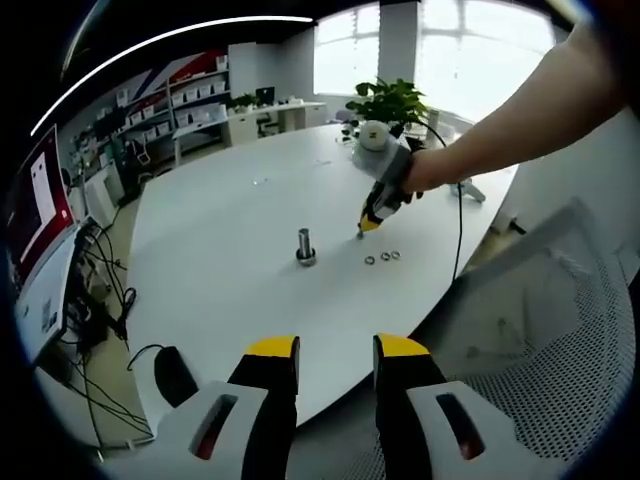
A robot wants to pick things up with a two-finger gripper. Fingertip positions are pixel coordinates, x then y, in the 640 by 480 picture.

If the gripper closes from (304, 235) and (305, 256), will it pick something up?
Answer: Yes

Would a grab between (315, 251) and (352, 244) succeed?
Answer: No

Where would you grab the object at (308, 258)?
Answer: [[287, 250], [322, 242]]

